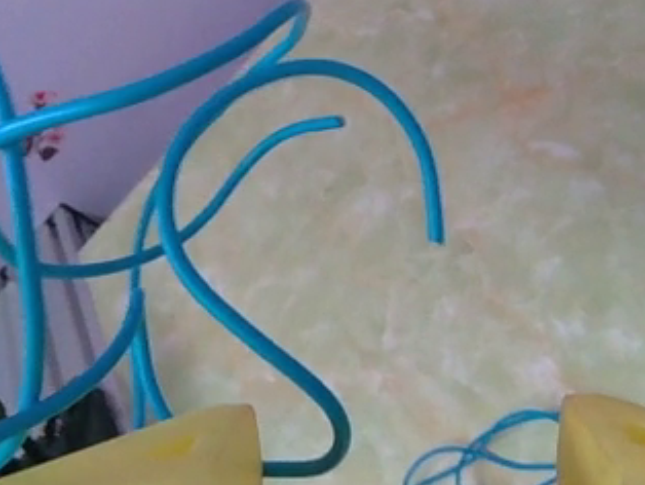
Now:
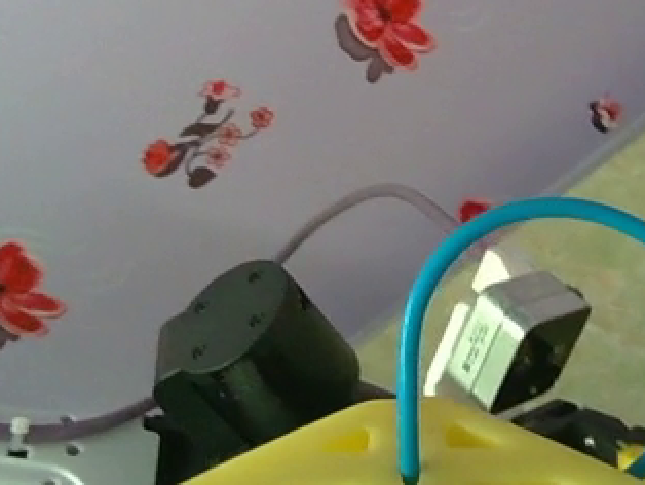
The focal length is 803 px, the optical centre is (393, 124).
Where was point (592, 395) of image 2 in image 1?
[459, 55]
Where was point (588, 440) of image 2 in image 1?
moved
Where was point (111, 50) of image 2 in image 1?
out of view
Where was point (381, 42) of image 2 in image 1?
out of view
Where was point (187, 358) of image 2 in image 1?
moved
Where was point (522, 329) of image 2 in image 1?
moved
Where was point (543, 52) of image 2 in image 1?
out of view
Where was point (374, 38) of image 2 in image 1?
out of view
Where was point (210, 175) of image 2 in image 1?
out of view
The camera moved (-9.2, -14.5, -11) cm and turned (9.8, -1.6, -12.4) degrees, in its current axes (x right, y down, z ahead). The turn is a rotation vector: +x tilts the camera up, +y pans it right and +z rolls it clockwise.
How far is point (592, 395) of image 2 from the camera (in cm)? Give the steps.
Match in image 1: (459, 55)
Lens distortion: small
Corrected for the turn = (459, 55) rotated by (-9.8, 1.6, 12.4) degrees = (480, 210)
Parallax in y = 210 - 395 = -185 px
Pixels from centre = 210 - 124 = 86 px
Depth = (focal length * move down - pixels from centre * move ahead) / parallax = (803 * (-14.5) - 86 * (-11)) / (-185) = (-11643.5 - (-946)) / (-185) = -10697.5 / (-185) = 57.8 cm
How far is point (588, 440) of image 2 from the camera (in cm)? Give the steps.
Match in image 1: it moved, so can't triangulate
Estimated depth: about 30.7 cm
